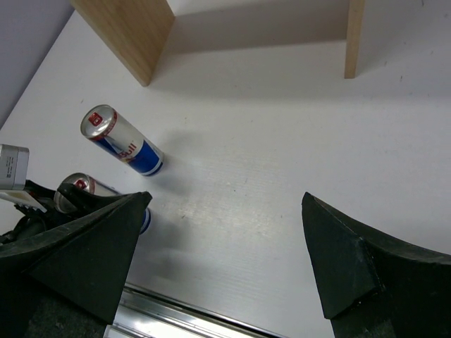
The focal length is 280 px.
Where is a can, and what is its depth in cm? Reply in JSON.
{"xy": [103, 127], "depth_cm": 35.3}
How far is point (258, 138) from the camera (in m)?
0.43
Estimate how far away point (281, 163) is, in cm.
39.9
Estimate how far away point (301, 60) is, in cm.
46.3
